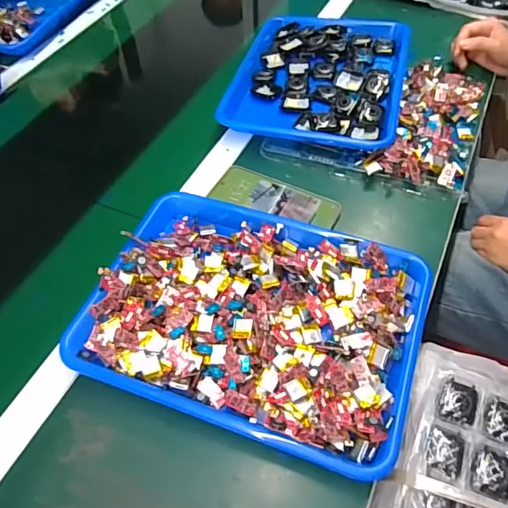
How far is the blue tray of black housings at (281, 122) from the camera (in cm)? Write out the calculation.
Endpoints: (222, 96), (401, 96)
True size ≈ 28.3 cm
Size in the image = 401 - 222 = 179 px
Focal length ≈ 480 px
Depth = focal length * true size / size in the image = 480 * 28.3 / 179 = 75.9 cm
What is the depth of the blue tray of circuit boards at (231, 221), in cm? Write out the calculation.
Endpoints: (67, 326), (399, 454)
True size ≈ 36.6 cm
Size in the image = sqrt((399 - 67)^2 + (454 - 326)^2) = 356 px
Depth = focal length * true size / size in the image = 480 * 36.6 / 356 = 49.3 cm
